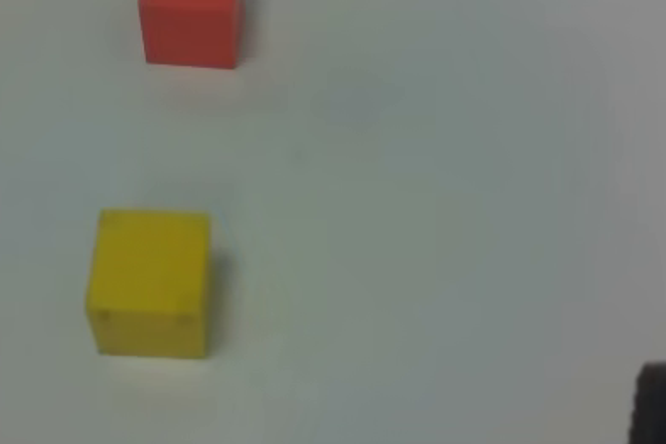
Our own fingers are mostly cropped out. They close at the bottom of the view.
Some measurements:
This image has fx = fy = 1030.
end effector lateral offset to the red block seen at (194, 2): Left by 4 mm
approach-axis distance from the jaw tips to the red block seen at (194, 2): 331 mm
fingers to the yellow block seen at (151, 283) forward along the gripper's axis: 219 mm
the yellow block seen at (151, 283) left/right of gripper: Left
